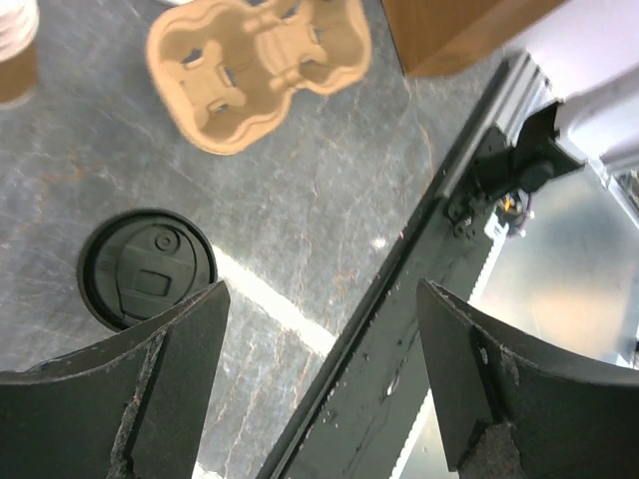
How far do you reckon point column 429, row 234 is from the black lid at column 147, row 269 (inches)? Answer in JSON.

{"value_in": 14.5}

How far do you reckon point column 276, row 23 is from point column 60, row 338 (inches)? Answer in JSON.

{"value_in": 12.1}

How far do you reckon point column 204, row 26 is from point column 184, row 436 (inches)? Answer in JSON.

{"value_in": 11.0}

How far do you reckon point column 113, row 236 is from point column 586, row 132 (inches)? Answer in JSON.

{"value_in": 18.1}

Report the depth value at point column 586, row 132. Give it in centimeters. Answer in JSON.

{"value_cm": 41.3}

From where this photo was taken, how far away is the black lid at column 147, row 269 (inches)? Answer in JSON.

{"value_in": 9.9}

